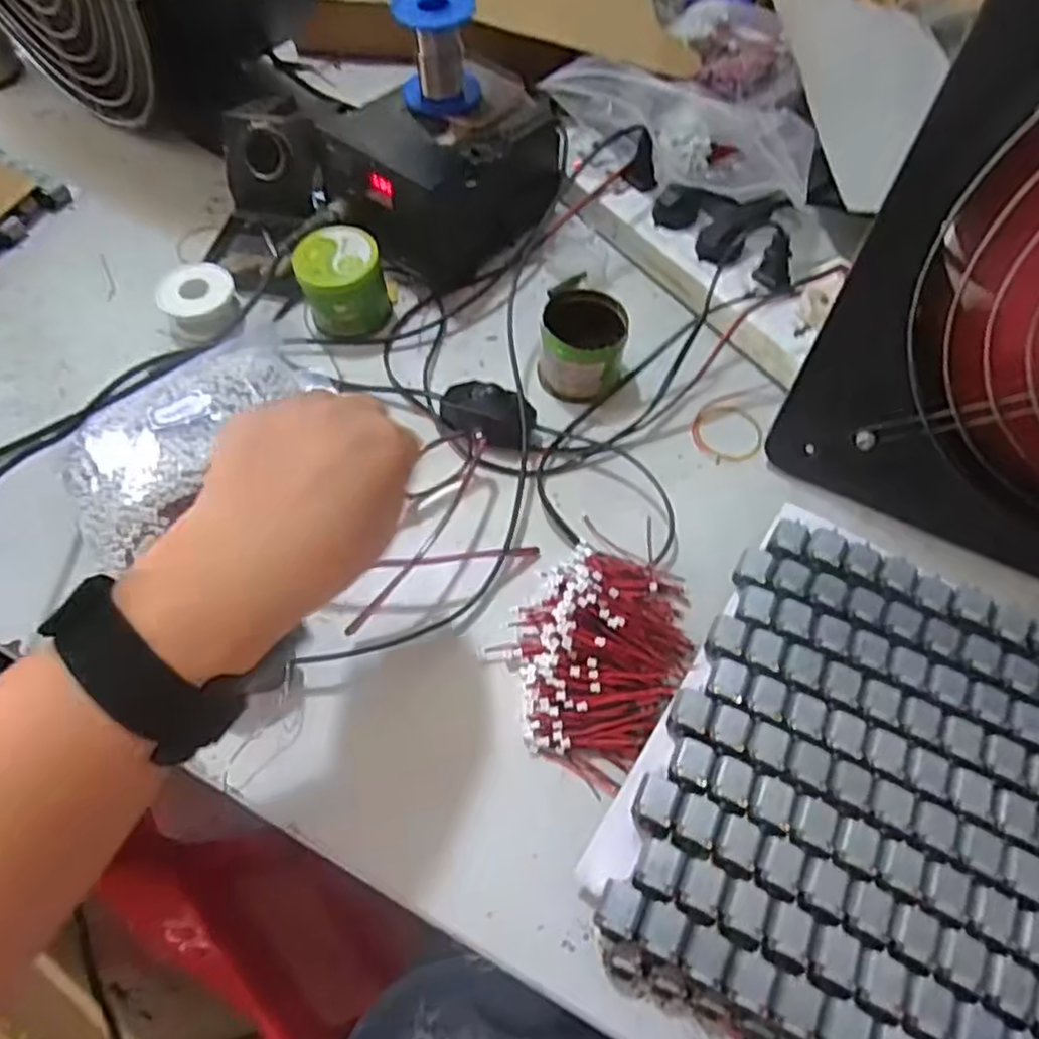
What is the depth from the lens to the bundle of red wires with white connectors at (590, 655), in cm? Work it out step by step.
Opposite edges: (651, 565), (537, 754)
Physical span parallel to the image plane ~ 12.0 cm
Span in the image = sqrt((651 - 537)**2 + (754 - 565)**2) = 221 px
Focal length ~ 720 px
Depth = focal length * physical span / span in the image = 720 * 12.0 / 221 = 39.1 cm
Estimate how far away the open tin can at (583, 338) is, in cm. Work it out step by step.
Opposite edges: (581, 286), (581, 403)
Physical span parallel to the image plane ~ 7.8 cm
Span in the image = 403 - 286 = 117 px
Depth = focal length * physical span / span in the image = 720 * 7.8 / 117 = 48.0 cm
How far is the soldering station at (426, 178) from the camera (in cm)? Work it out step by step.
Opposite edges: (352, 221), (519, 81)
Physical span parallel to the image plane ~ 16.2 cm
Span in the image = sqrt((519 - 352)**2 + (221 - 81)**2) = 218 px
Depth = focal length * physical span / span in the image = 720 * 16.2 / 218 = 53.5 cm
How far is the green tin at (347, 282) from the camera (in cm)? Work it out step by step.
Opposite edges: (327, 226), (354, 339)
Physical span parallel to the image plane ~ 8.2 cm
Span in the image = sqrt((354 - 327)**2 + (339 - 226)**2) = 116 px
Depth = focal length * physical span / span in the image = 720 * 8.2 / 116 = 50.9 cm
